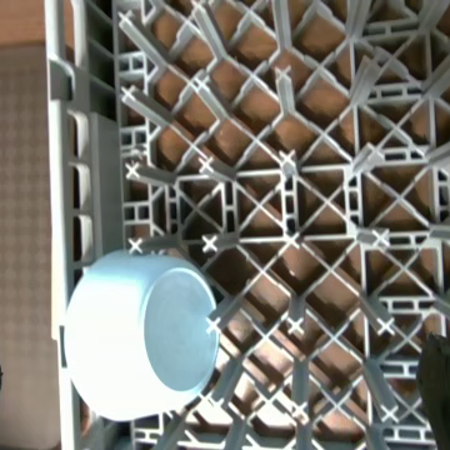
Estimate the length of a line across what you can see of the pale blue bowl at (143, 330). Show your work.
True span ≈ 10.2 cm
Opposite edges: (135, 254), (146, 416)
Apparent span = √((146 - 135)² + (416 - 254)²) = 162 px
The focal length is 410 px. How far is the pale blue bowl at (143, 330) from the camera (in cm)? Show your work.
Distance from the camera = focal length · true span / apparent span = 410 · 10.2 / 162 = 25.8 cm
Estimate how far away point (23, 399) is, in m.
0.39
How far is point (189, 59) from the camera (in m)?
0.36
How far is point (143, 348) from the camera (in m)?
0.24
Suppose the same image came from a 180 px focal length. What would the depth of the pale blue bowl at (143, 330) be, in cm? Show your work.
Distance from the camera = focal length · true span / apparent span = 180 · 10.2 / 162 = 11.3 cm
